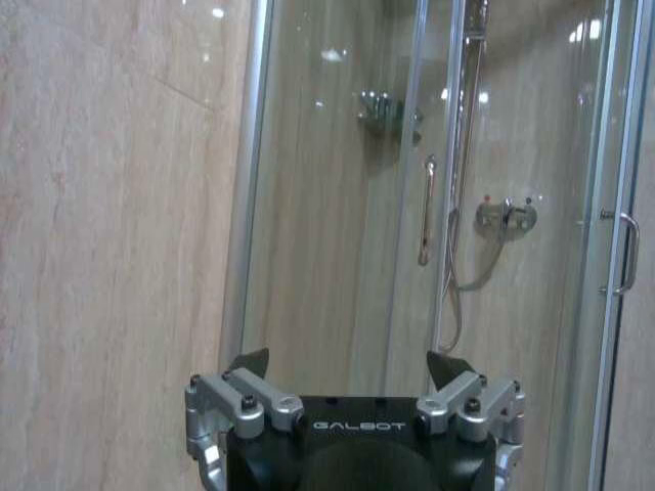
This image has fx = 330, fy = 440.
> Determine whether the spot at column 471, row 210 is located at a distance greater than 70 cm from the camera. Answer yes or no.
yes
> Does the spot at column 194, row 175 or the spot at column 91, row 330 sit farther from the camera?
spot at column 194, row 175
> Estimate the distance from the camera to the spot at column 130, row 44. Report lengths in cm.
52
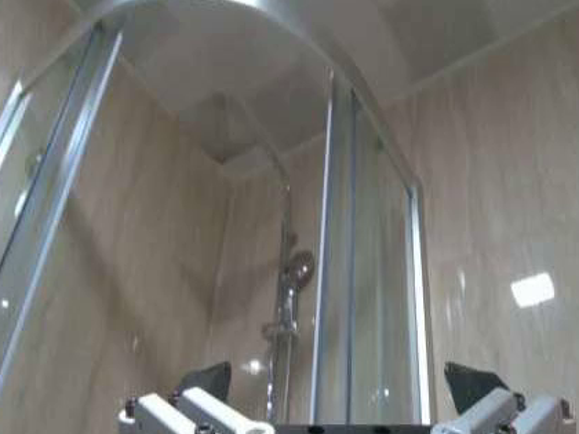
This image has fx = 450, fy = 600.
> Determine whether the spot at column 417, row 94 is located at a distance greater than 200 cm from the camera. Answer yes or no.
no
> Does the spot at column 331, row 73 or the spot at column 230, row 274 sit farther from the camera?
spot at column 230, row 274
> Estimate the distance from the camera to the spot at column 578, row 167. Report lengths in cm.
109
